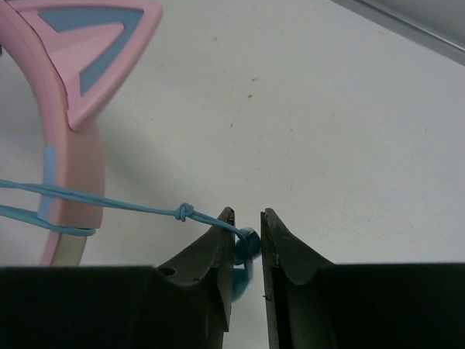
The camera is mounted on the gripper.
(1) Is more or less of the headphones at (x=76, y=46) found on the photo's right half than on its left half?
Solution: less
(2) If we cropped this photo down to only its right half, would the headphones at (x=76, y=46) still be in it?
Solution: no
